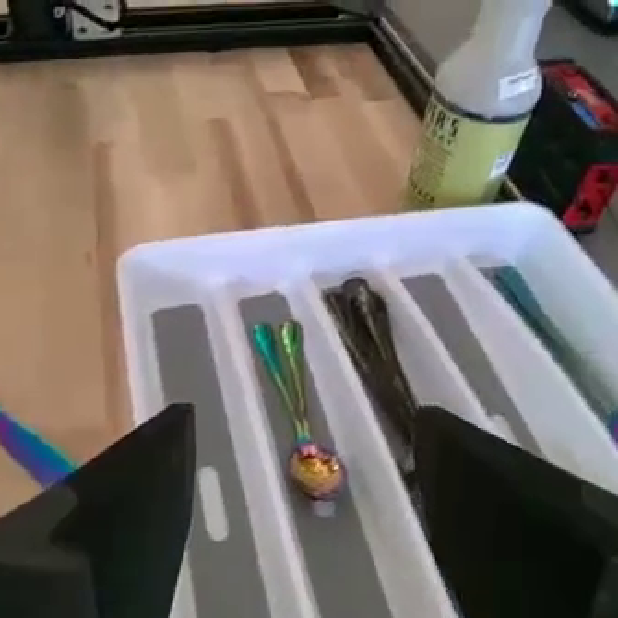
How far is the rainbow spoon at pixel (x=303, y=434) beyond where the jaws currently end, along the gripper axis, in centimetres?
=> 21.0 cm
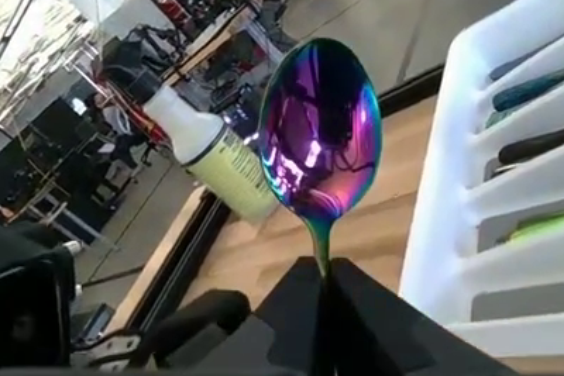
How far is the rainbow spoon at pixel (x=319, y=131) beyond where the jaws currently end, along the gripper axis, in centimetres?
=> 0.9 cm
